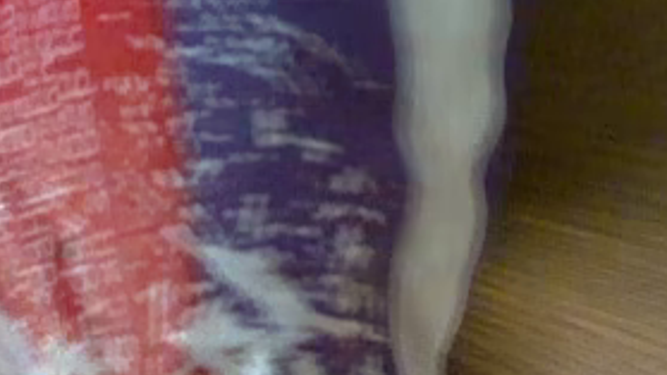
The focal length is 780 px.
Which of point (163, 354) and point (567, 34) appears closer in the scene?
point (163, 354)

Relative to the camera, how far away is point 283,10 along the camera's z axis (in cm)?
6.6

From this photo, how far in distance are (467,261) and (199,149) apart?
0.228ft

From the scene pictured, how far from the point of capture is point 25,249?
70 mm

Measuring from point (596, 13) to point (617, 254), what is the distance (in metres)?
0.035

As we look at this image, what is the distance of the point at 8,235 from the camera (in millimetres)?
71

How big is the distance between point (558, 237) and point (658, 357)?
0.022 metres

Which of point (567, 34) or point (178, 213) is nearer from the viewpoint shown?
point (178, 213)

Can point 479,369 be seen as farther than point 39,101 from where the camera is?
Yes

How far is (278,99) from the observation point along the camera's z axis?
0.067m

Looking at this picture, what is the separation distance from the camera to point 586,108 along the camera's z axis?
0.119 meters

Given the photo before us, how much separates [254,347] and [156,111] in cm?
2.2

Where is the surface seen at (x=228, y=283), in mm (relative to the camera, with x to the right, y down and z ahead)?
(-9, 8, 66)

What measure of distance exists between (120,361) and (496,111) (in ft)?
0.251

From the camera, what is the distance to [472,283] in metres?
0.130

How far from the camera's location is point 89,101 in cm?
6.7

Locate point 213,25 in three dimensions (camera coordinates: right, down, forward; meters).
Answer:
(-0.010, -0.013, 0.065)

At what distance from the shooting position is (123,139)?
66 mm

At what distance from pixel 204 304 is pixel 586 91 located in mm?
75

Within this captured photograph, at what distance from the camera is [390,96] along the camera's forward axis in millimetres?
72

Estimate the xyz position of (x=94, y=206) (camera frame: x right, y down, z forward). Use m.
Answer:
(-0.021, 0.002, 0.067)
